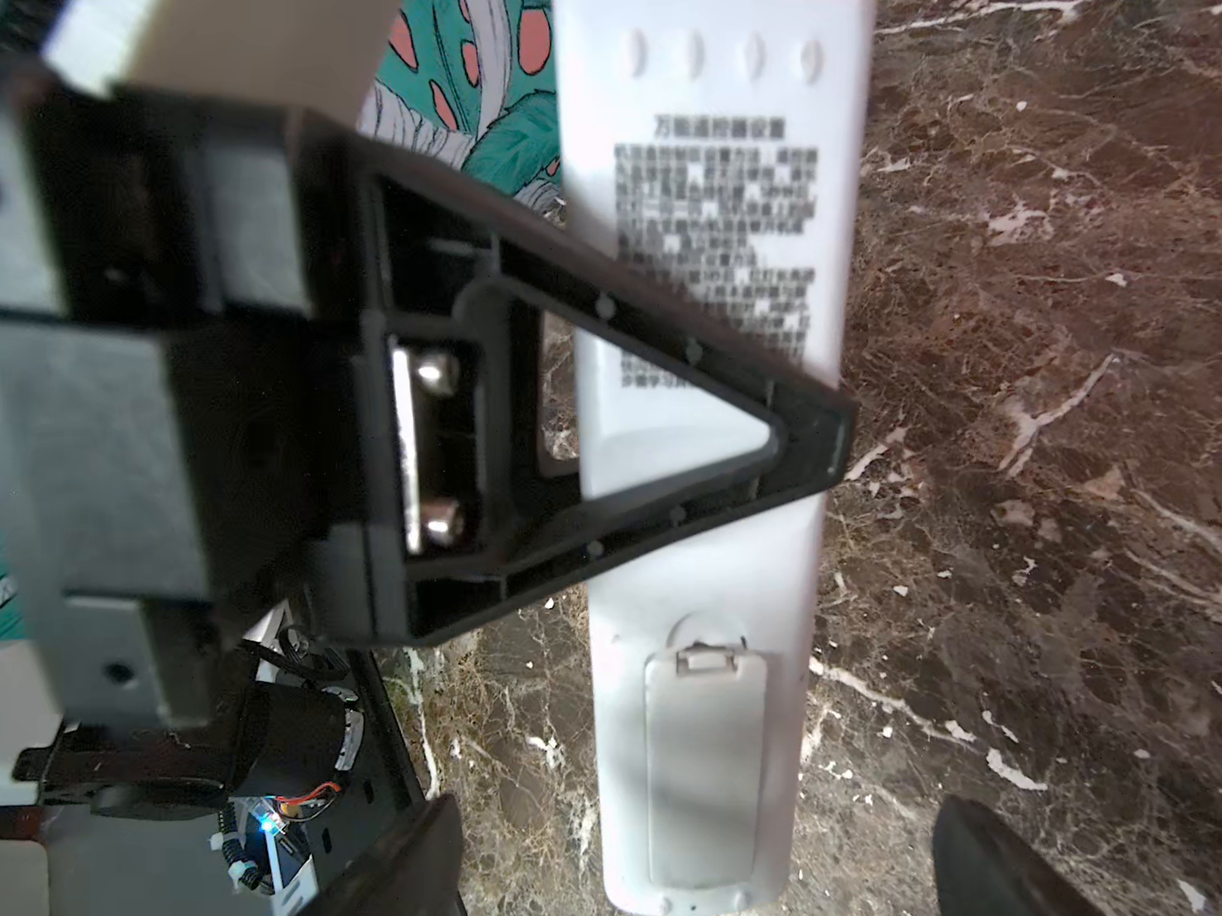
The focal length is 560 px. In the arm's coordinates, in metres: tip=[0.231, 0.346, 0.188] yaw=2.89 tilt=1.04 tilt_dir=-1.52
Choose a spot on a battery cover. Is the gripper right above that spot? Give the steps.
Battery cover: at (708, 775)
Going straight down, the gripper lands at: (768, 833)
Offset right in the image ≈ -0.007 m
Offset up in the image ≈ 0.011 m
Image right, in the arm's axes = (cos(yaw), sin(yaw)) = (cos(2.89), sin(2.89)) = (-0.969, 0.249)
Image up, in the arm's axes = (-sin(yaw), cos(yaw)) = (-0.249, -0.969)
Move = offset right · image right + offset up · image up = -0.007 · (-0.969, 0.249) + 0.011 · (-0.249, -0.969) = (0.004, -0.012) m
Target = tip + move = (0.231, 0.346) + (0.004, -0.012) = (0.235, 0.334) m
Distance to move = √(0.004² + (-0.012)²) = 0.013 m
Lined up (within 0.02 m)? 0.013 < 0.02, so yes
